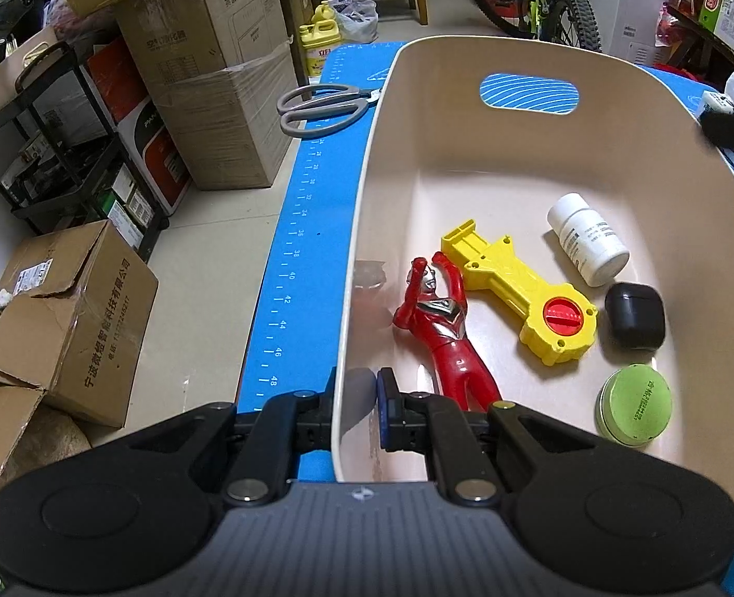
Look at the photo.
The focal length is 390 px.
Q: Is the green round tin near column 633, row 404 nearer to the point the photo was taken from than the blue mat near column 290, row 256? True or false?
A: true
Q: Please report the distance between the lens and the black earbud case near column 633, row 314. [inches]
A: 7.7 in
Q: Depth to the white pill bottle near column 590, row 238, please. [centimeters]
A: 21.7 cm
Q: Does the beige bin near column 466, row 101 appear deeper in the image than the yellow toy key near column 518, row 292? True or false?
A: true
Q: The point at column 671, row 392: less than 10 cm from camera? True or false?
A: false
